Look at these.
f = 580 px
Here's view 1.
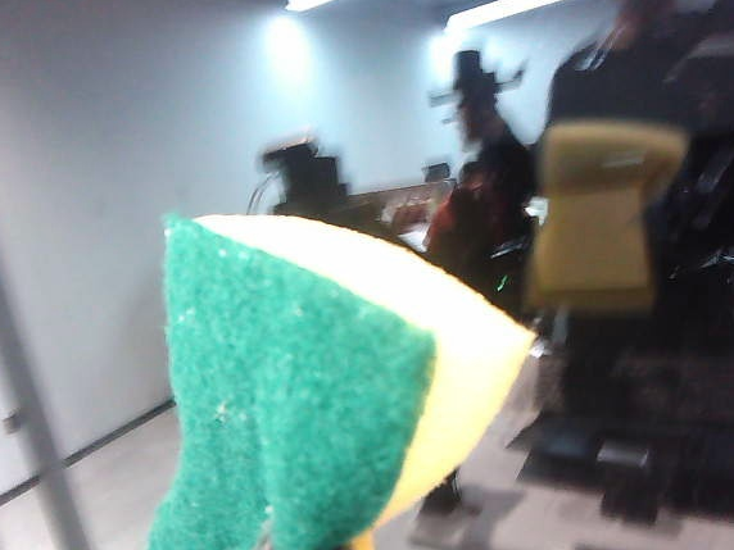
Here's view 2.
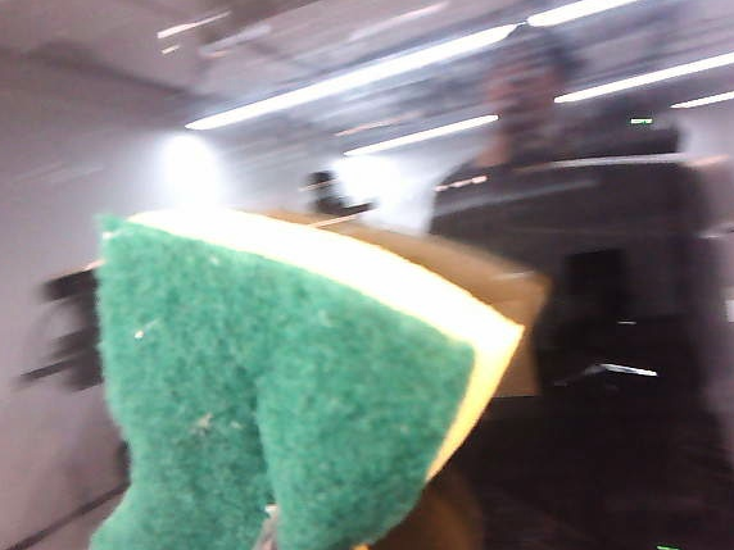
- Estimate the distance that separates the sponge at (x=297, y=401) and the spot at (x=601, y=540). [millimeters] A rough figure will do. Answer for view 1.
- About 1014 mm
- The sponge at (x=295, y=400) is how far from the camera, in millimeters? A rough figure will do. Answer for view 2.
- About 94 mm
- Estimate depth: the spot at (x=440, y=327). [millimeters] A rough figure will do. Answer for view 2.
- About 93 mm
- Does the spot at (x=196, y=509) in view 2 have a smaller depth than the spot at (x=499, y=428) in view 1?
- Yes
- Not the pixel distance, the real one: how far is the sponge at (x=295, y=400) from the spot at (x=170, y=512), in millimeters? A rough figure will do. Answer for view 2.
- About 38 mm
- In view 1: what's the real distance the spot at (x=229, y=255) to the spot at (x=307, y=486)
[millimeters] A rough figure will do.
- About 43 mm
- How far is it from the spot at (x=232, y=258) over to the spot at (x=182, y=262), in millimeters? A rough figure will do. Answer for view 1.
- About 11 mm
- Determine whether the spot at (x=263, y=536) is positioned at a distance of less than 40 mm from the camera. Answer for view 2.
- No
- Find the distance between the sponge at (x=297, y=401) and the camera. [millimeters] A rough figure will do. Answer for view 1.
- About 97 mm
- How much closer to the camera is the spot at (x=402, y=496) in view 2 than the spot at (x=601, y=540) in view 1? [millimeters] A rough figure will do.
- 846 mm
